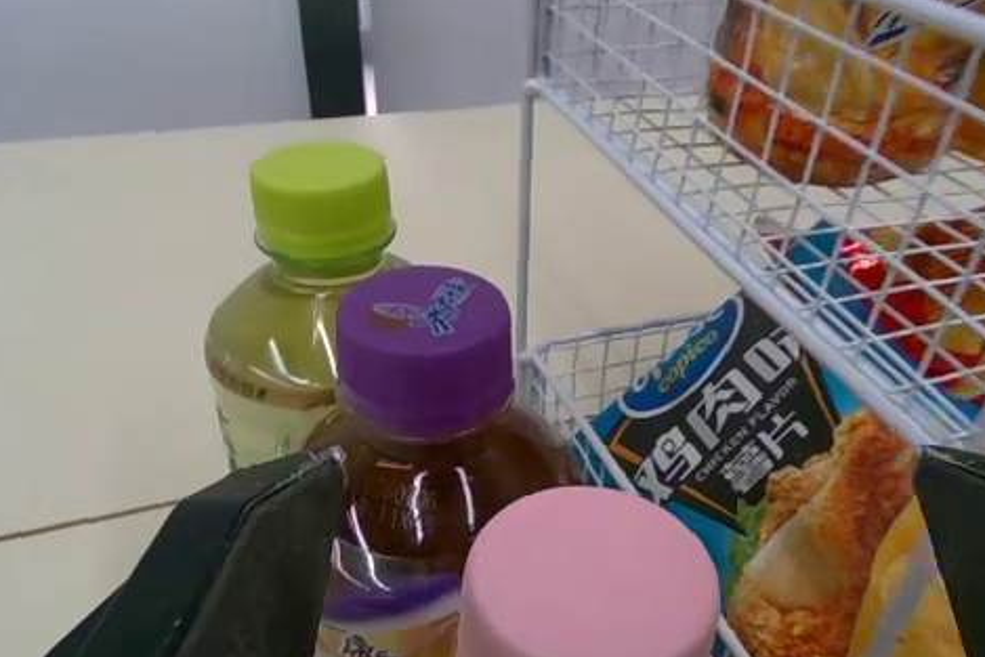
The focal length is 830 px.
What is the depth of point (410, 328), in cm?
13.2
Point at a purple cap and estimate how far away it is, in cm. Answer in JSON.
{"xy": [421, 330], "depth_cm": 13.2}
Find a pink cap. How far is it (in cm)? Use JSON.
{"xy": [589, 595], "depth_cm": 9.0}
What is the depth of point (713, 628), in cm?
9.0
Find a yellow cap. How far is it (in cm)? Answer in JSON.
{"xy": [318, 194], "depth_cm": 17.0}
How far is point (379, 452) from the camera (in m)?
0.141
